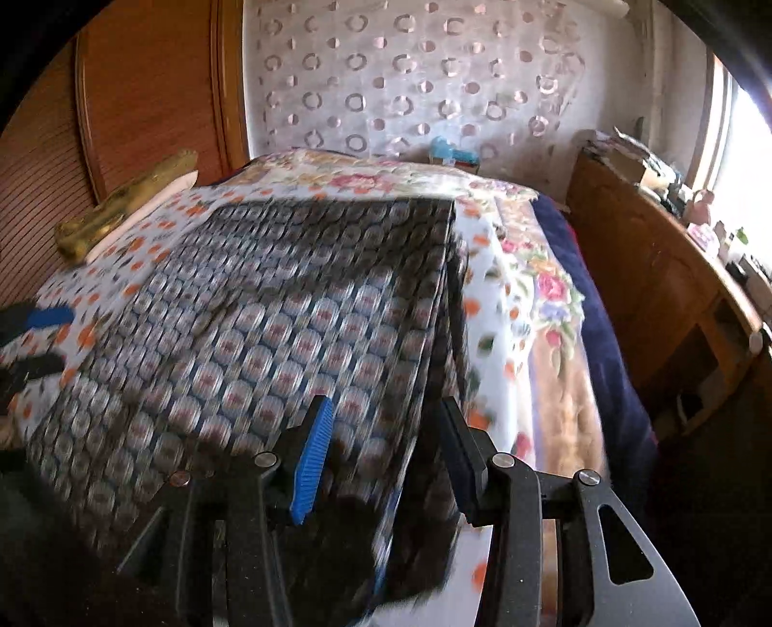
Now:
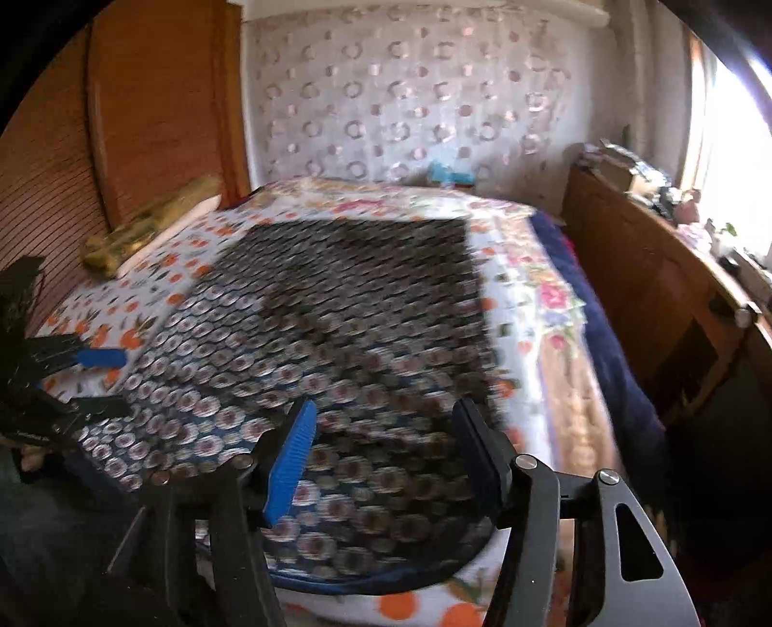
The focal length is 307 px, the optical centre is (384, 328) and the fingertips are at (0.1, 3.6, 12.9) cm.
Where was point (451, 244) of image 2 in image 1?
[437, 229]
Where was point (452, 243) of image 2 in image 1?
[439, 228]
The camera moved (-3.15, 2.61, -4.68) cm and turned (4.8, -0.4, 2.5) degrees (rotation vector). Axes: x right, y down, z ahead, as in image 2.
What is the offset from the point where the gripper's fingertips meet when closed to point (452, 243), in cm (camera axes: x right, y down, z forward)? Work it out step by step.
Same point in image 1: (439, 228)
Lens distortion: too large to triangulate
Depth ≈ 29.9 cm
Right of the camera ≈ 7.0 cm
Down from the camera ≈ -8.6 cm
From the fingertips = (right, down, depth) - fingertips = (7.0, -8.6, 29.9) - (0.1, 3.6, 12.9) = (6.9, -12.2, 17.0) cm
Would closing now pinch that exact spot? no
